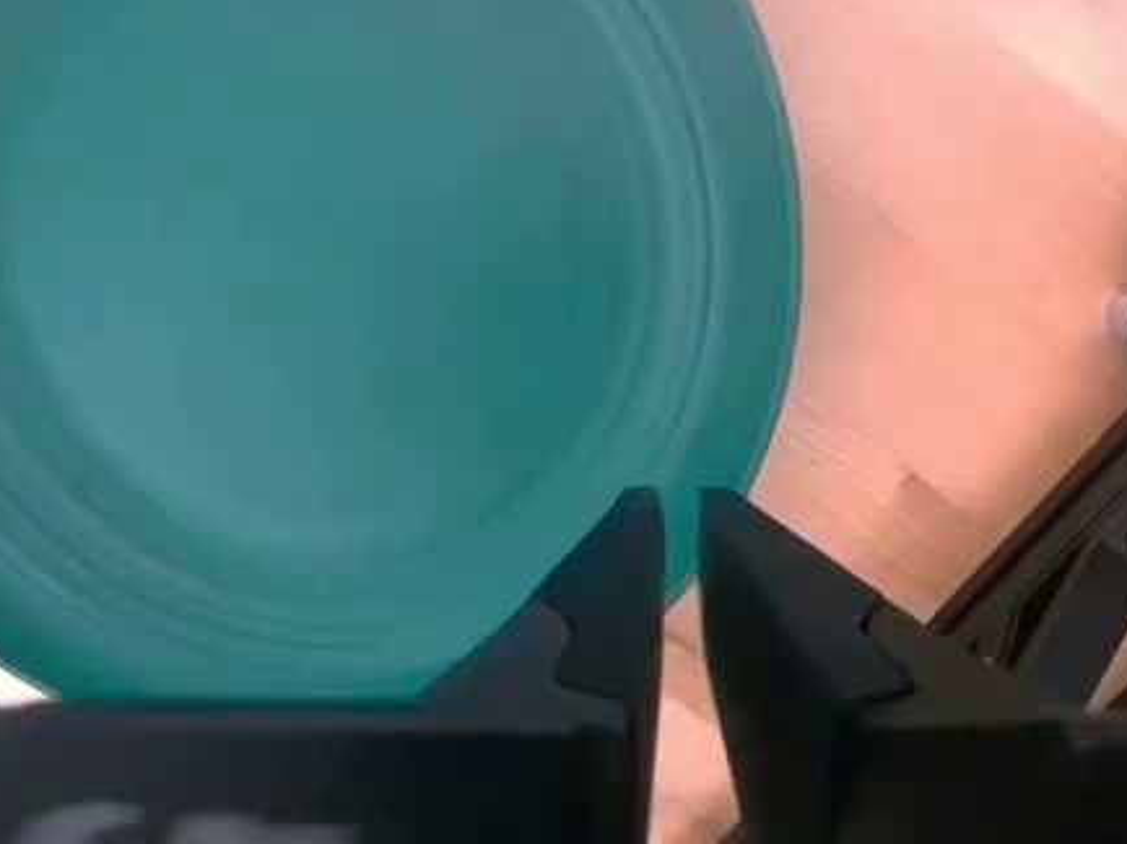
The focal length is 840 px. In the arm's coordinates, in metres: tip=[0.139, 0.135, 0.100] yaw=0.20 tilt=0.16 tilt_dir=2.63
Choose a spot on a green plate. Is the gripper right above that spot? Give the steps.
Green plate: at (286, 196)
Where the gripper would land: (691, 348)
Gap right in the picture ≈ -0.103 m
Gap up in the picture ≈ 0.035 m
Picture right, in the arm's axes = (cos(yaw), sin(yaw)) = (cos(0.20), sin(0.20)) = (0.980, 0.199)
Picture up, in the arm's axes = (-sin(yaw), cos(yaw)) = (-0.199, 0.980)
Move = gap right × picture right + gap up × picture up = -0.103 × (0.980, 0.199) + 0.035 × (-0.199, 0.980) = (-0.108, 0.014) m
New position = tip + move = (0.139, 0.135) + (-0.108, 0.014) = (0.031, 0.149) m
Length of the move = √((-0.108)² + 0.014²) = 0.109 m
Lined up (within 0.02 m)? 0.109 ≥ 0.02, so no
